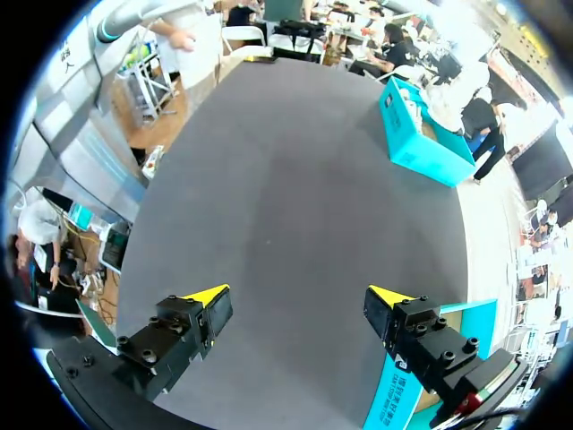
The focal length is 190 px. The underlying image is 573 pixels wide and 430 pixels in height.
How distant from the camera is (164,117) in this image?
55.46 inches

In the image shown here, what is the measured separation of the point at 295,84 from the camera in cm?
58.6

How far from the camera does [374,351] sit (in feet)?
1.04

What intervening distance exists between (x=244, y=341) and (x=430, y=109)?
32.11 inches

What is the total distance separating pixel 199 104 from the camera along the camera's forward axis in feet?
2.68

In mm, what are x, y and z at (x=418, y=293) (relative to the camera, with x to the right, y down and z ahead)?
(296, 181, 375)

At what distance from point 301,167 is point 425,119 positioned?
693 millimetres

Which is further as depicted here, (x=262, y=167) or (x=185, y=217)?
(x=262, y=167)

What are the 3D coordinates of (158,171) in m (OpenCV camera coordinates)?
(-0.379, -0.131, 0.390)

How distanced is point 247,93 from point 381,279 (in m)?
0.70

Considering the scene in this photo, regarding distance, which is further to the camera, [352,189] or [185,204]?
[352,189]

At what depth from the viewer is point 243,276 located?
342 mm

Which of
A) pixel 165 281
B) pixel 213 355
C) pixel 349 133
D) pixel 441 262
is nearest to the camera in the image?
pixel 213 355

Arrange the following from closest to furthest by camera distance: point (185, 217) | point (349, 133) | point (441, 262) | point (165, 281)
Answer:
point (165, 281)
point (185, 217)
point (441, 262)
point (349, 133)

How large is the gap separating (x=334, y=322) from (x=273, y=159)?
1.282 feet

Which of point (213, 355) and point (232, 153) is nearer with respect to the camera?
point (213, 355)

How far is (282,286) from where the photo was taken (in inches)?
13.65

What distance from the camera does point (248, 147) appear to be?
0.45 metres

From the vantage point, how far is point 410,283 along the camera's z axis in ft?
1.25

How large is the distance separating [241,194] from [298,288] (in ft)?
0.76

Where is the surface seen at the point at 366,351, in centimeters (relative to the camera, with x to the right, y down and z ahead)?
(14.5, 28.2, 31.5)

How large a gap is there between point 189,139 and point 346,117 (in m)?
0.49

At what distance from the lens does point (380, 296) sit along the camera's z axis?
0.09 m
